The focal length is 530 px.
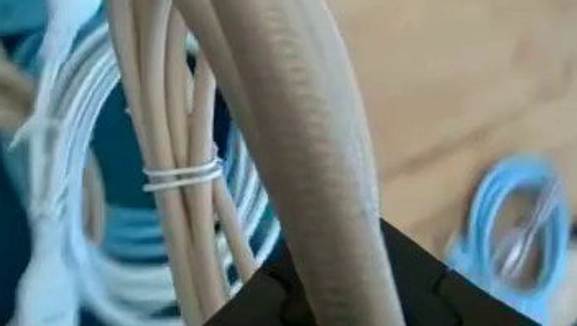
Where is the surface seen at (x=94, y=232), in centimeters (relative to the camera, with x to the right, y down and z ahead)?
(-9.2, 3.3, 25.3)

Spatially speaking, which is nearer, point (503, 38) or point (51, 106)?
point (51, 106)

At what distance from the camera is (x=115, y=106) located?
0.265m

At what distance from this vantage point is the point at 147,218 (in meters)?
0.273

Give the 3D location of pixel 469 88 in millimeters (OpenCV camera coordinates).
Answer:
(153, -64, 447)

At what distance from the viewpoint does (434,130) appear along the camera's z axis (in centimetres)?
42.3

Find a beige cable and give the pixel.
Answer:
(296, 88)

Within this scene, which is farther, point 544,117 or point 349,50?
point 544,117

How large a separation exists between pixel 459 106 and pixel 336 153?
1.320ft

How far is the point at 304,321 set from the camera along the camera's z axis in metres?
0.063

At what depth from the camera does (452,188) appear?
1.441 ft

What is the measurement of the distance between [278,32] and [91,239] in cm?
21.6

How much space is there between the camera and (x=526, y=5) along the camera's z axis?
1.620 feet

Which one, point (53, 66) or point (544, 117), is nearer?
point (53, 66)

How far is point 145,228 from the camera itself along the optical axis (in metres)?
0.272

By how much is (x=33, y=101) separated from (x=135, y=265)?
9.3 cm

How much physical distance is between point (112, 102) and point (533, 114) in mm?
404

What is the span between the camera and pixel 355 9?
36.8 cm
